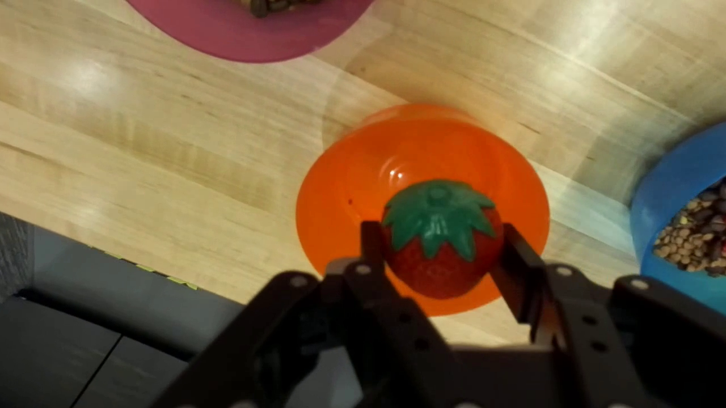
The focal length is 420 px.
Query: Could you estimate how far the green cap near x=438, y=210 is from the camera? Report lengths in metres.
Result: Maybe 0.139 metres.
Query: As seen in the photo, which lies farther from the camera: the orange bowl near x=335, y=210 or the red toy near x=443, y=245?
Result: The orange bowl is farther.
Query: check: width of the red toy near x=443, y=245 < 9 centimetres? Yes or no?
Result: yes
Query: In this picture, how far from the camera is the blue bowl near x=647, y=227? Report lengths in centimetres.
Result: Its depth is about 19.5 centimetres.
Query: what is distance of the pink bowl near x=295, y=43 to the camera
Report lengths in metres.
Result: It's roughly 0.174 metres from the lens.
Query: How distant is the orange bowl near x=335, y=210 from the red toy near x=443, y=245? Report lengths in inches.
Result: 4.5 inches
